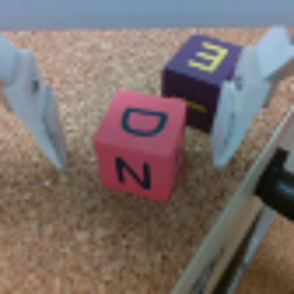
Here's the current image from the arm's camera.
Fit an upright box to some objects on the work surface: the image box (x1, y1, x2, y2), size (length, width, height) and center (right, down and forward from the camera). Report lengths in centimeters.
red letter block: [94, 91, 186, 200]; [3.5, 3.4, 3.7]; [-0.1, 0.1, 17.6] cm

